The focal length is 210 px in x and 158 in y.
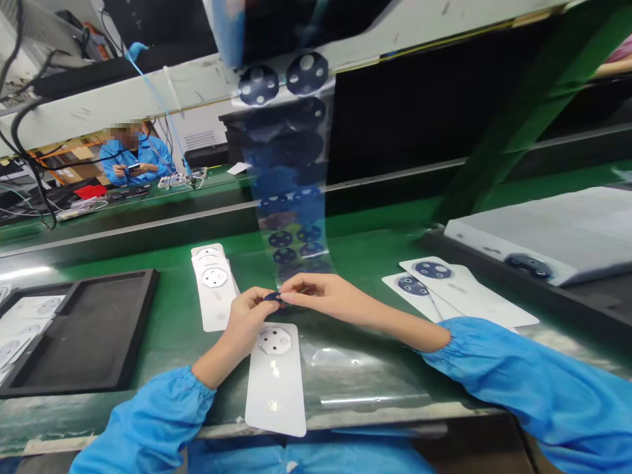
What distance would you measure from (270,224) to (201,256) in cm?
18.6

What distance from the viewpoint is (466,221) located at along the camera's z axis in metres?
0.537

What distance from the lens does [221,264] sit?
1.347ft

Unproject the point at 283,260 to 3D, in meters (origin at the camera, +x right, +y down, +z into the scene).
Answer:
(-0.064, 0.066, 0.451)

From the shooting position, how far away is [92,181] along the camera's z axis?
0.990 meters

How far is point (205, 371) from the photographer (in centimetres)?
23.2

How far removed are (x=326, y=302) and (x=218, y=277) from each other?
8.66 inches

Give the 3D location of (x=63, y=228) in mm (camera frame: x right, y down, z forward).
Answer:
(-1295, -71, 699)

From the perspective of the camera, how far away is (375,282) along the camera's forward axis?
1.599ft

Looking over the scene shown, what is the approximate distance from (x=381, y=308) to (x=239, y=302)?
7.25 inches

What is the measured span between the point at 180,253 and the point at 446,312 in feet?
1.857

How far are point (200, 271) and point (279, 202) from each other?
24.8 centimetres

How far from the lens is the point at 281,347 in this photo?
1.122 ft

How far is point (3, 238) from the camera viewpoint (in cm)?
54.1

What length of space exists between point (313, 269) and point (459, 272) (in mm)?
246

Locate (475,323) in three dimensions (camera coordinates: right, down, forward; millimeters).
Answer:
(180, 142, 362)

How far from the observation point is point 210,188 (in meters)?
0.919

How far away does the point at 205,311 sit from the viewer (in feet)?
1.170
